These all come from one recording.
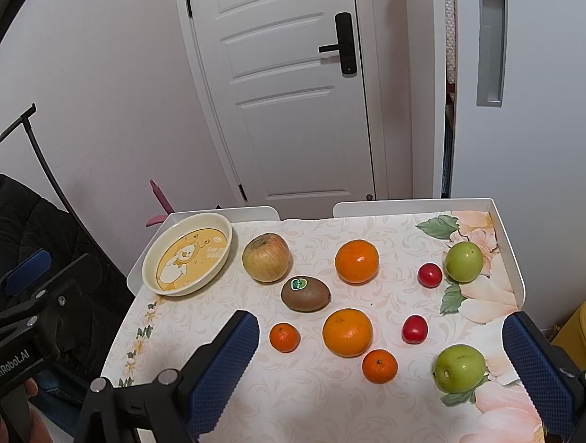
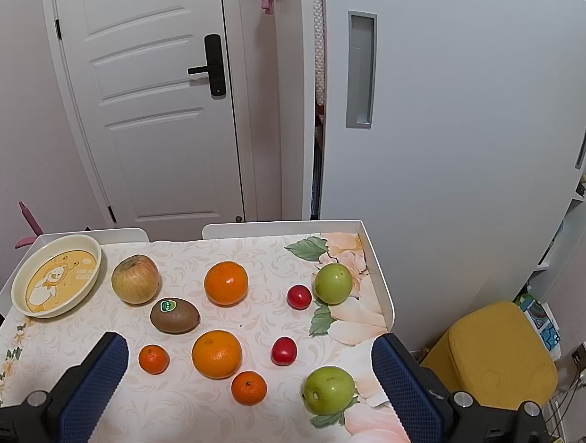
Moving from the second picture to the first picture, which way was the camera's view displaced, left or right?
Left.
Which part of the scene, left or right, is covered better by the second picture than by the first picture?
Right.
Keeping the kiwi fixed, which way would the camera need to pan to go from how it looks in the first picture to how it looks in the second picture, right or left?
Right.
